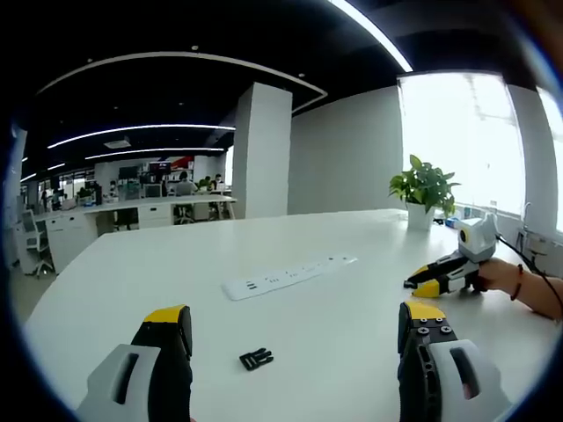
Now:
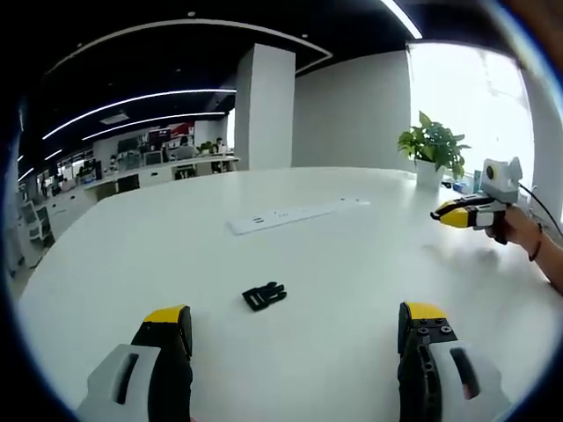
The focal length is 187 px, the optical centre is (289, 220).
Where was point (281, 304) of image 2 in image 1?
[271, 365]
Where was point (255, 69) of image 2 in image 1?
[253, 108]
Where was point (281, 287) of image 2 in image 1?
[269, 352]
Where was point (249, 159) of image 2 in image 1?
[246, 200]
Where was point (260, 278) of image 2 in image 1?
[252, 342]
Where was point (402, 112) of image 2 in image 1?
[394, 149]
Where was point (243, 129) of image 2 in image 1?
[240, 169]
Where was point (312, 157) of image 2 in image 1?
[308, 198]
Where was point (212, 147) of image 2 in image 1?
[210, 184]
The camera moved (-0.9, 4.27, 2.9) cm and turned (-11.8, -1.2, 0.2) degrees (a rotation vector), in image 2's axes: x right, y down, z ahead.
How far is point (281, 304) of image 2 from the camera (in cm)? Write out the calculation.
Same point in image 1: (271, 365)
Lens distortion: too large to triangulate
Depth ≈ 13.1 cm
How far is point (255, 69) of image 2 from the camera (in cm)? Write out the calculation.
Same point in image 1: (253, 108)
Lens distortion: too large to triangulate
Depth ≈ 202.0 cm
